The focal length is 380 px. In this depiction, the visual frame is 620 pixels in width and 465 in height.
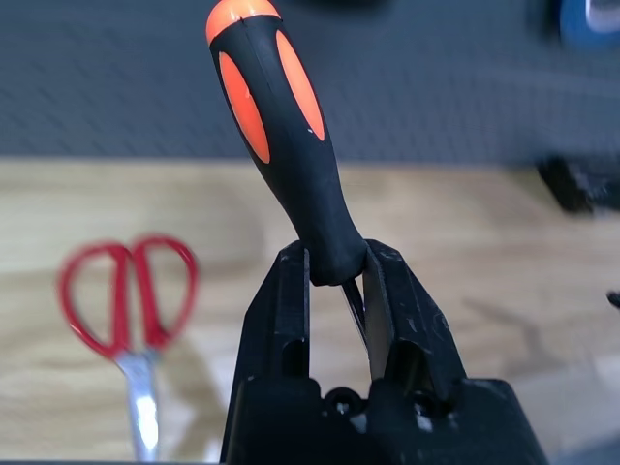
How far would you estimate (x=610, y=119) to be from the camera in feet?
1.467

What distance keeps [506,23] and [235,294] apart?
0.982 feet

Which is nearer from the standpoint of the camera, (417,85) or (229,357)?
(229,357)

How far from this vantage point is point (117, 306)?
0.833 ft

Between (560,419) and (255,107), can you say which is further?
(560,419)

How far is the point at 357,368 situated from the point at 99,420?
16.7 centimetres

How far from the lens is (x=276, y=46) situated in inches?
4.39

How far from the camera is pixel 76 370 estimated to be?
229mm

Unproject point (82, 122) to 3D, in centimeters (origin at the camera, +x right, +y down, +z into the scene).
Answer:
(-17.0, -8.3, 28.4)

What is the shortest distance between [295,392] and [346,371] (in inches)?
8.80

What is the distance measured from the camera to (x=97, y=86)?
263mm

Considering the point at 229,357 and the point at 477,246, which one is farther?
the point at 477,246

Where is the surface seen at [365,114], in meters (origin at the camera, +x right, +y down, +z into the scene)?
(0.051, -0.108, 0.345)

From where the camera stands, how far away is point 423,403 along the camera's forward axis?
64 millimetres

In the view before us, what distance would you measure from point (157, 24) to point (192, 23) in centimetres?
2.1

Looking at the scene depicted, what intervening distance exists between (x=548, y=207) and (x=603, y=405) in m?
0.218

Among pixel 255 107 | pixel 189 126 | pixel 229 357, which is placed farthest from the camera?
pixel 189 126

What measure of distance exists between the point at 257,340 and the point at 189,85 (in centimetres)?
24.9

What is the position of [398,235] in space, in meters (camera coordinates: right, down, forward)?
(0.083, 0.002, 0.354)

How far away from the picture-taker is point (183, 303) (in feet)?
0.884

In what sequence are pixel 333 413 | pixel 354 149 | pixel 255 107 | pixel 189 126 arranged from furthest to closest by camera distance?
pixel 354 149
pixel 189 126
pixel 255 107
pixel 333 413

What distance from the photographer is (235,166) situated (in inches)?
13.75

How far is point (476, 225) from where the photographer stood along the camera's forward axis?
0.390 m
